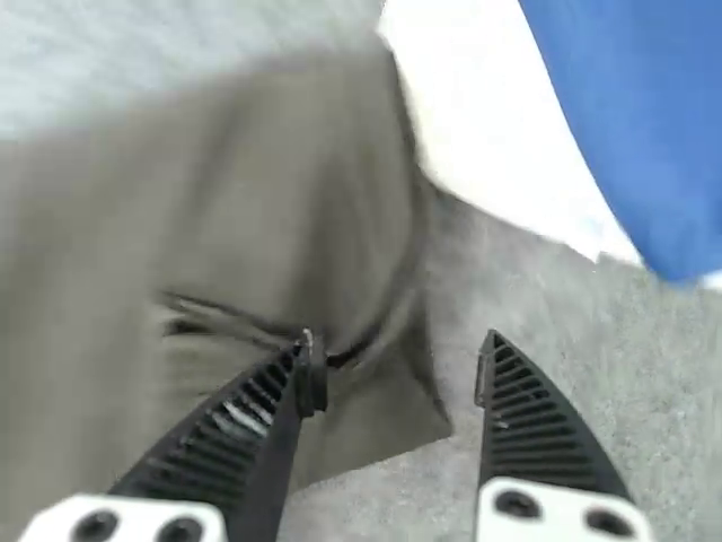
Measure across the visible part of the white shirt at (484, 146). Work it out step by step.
Actual size ~ 4.8 cm
Edges: (428, 174), (561, 110)
Size in pixels = sqrt((561 - 428)**2 + (174 - 110)**2) = 148 px
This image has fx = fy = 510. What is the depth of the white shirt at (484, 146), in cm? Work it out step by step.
Depth = focal length * actual size / size in pixels = 510 * 4.8 / 148 = 16.5 cm
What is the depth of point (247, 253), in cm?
18.1
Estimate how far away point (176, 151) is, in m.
0.175
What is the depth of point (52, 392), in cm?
17.6
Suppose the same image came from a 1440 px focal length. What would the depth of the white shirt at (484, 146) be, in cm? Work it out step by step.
Depth = focal length * actual size / size in pixels = 1440 * 4.8 / 148 = 46.7 cm
